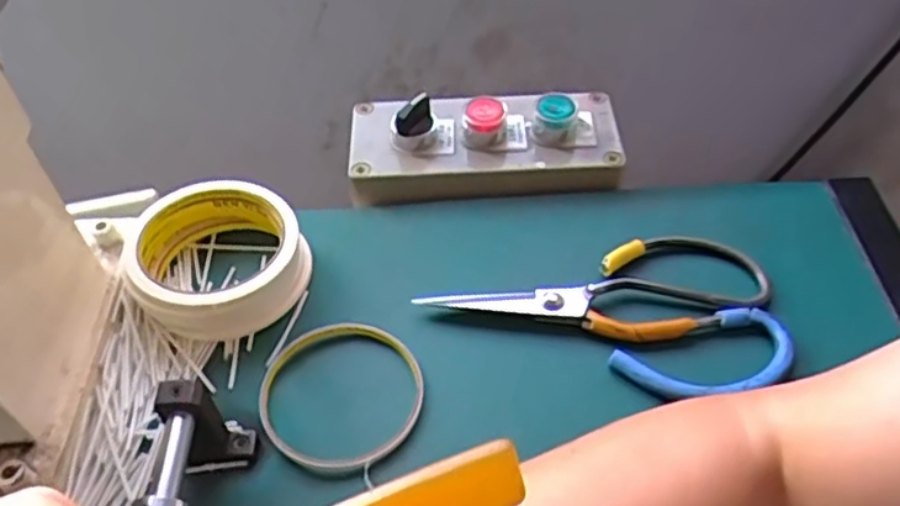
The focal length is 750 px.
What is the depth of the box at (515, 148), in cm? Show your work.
Opposite edges: (348, 156), (621, 139)
Actual size ≈ 17.7 cm
Apparent size = √((621 − 348)² + (156 − 139)²) = 274 px
Distance from the camera = focal length × actual size ÷ apparent size = 750 × 17.7 ÷ 274 = 48.4 cm
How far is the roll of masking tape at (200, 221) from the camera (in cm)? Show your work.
Opposite edges: (121, 260), (312, 260)
Actual size ≈ 10.7 cm
Apparent size = 312 − 121 = 191 px
Distance from the camera = focal length × actual size ÷ apparent size = 750 × 10.7 ÷ 191 = 42.0 cm
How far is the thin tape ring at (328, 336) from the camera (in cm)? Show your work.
Opposite edges: (257, 401), (423, 401)
Actual size ≈ 8.5 cm
Apparent size = 423 − 257 = 166 px
Distance from the camera = focal length × actual size ÷ apparent size = 750 × 8.5 ÷ 166 = 38.4 cm
